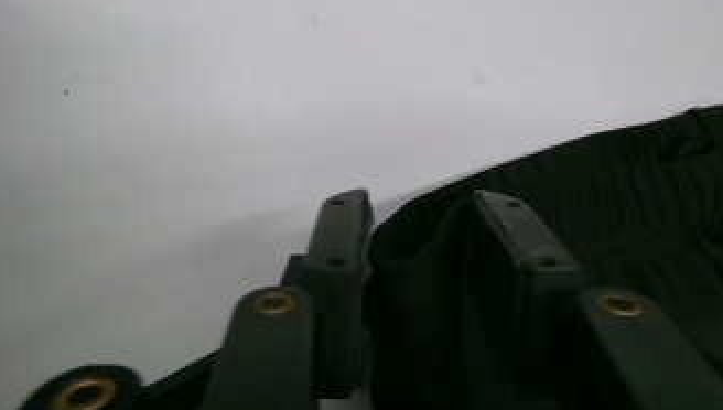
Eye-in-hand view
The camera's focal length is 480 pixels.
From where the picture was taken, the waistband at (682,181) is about 179 mm away.
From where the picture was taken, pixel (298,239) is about 136 mm away.
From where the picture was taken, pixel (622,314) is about 66 mm away.
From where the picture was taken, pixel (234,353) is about 62 mm away.
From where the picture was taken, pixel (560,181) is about 168 mm away.
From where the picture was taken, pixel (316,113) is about 157 mm away.
